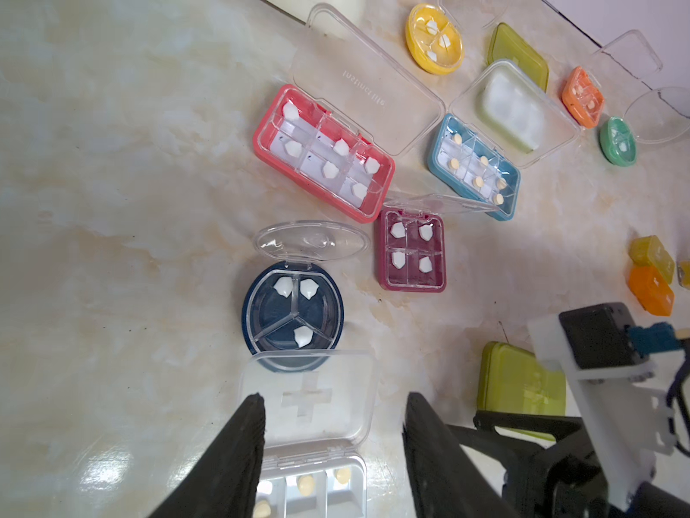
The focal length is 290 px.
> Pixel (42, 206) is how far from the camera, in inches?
6.5 in.
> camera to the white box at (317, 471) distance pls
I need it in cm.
20.3 cm.
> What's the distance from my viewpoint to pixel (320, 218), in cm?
23.8 cm.
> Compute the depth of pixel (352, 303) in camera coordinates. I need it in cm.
24.0 cm.
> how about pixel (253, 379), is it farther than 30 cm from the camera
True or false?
False.
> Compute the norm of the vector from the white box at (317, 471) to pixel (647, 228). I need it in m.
0.573 m.
